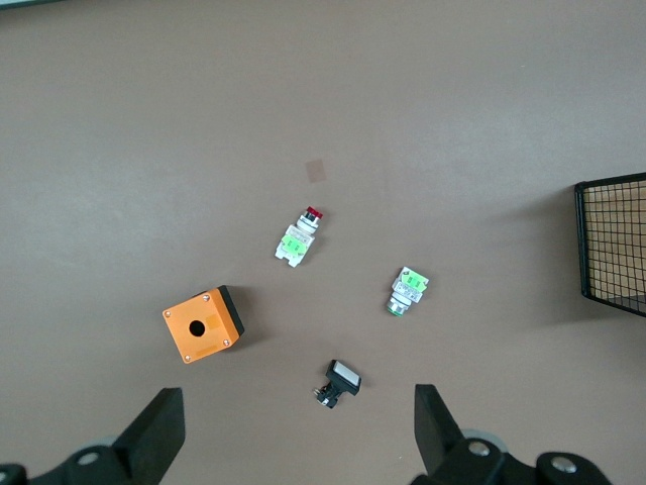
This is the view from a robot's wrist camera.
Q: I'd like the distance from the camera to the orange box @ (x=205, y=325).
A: That's 19.9 inches.
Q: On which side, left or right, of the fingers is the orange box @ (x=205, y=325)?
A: Left, that's it.
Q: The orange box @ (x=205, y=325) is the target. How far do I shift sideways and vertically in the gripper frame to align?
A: Move the gripper 5.8 inches to the left and 2.7 inches down.
